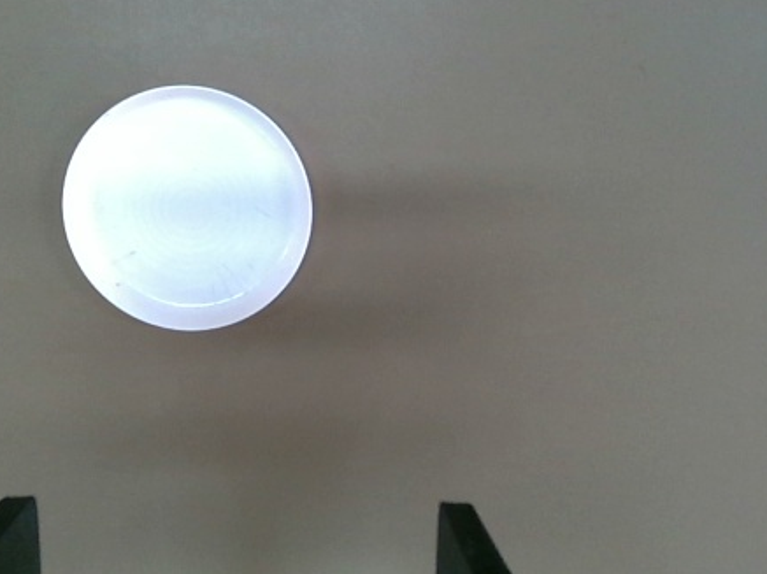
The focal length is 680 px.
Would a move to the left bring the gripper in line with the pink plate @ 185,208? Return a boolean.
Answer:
true
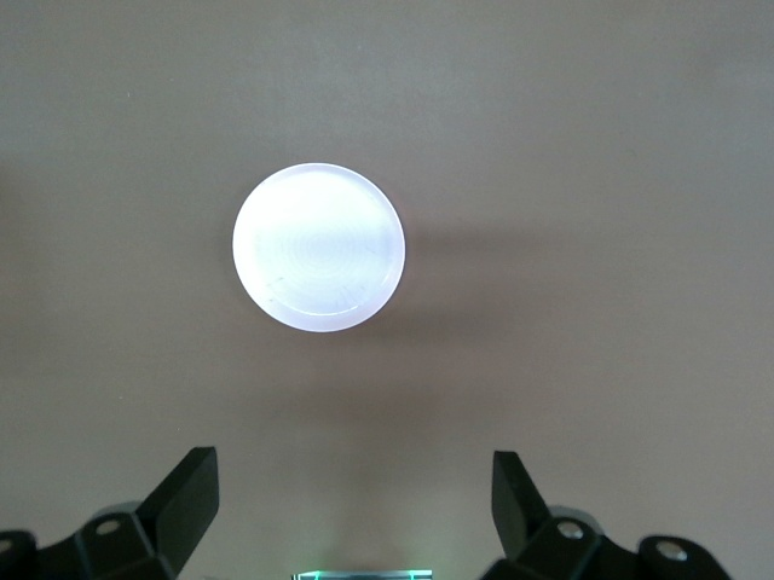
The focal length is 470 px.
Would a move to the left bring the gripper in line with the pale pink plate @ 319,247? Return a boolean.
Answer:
true
